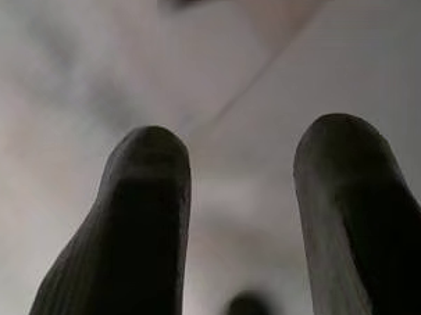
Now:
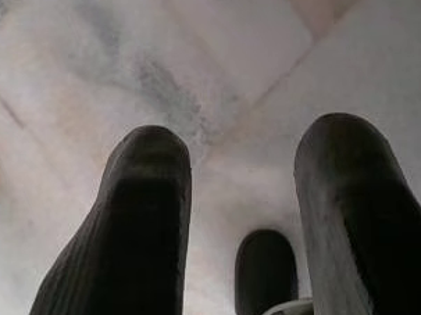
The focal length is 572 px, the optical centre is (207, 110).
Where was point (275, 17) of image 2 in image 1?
[231, 34]
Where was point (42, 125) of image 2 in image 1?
out of view
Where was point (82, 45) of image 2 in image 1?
[34, 65]
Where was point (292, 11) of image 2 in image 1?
[248, 28]
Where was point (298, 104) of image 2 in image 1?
[255, 122]
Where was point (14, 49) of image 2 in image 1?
out of view
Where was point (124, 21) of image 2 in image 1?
[77, 40]
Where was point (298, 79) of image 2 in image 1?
[255, 97]
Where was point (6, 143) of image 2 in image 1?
out of view
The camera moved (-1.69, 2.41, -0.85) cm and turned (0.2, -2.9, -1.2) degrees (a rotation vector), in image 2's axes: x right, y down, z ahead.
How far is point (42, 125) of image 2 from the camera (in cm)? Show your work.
Same point in image 1: out of view, so can't triangulate
Estimated depth ≈ 65.8 cm
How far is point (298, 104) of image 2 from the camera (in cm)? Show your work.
Same point in image 1: (255, 122)
Lens distortion: small
Without the rotation = (255, 122) rotated by (-0.2, 2.9, 1.2) degrees = (284, 125)
Disparity in y = 125 - 104 = 21 px
Pixels from centre = 125 - 110 = 15 px
Depth = (focal length * move down - pixels from centre * move ahead) / disparity = (572 * 2.41 - 15 * (-0.85)) / 21 = (1378.52 - (-12.75)) / 21 = 1391.27 / 21 = 66.3 cm
